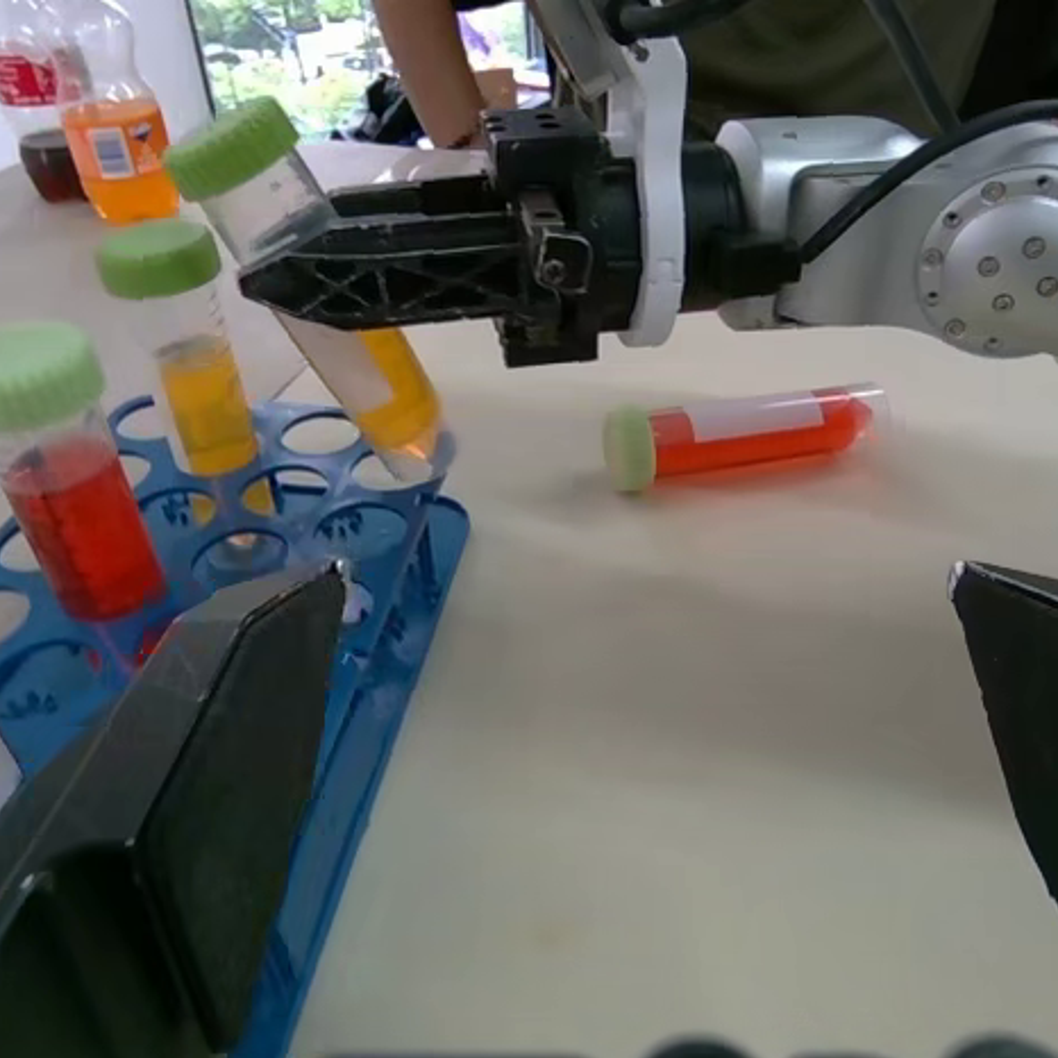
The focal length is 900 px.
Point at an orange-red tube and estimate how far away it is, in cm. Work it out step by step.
Pixel: (750, 432)
Endpoints: (604, 453), (868, 428)
Span in the image = √((868 - 604)² + (453 - 428)²) = 265 px
Actual span ≈ 11.3 cm
Distance = focal length · actual span / span in the image = 900 · 11.3 / 265 = 38.4 cm
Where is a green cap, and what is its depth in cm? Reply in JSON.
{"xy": [160, 259], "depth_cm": 25.0}
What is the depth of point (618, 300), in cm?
24.9
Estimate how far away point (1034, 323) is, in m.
0.251
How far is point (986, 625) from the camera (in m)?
0.098
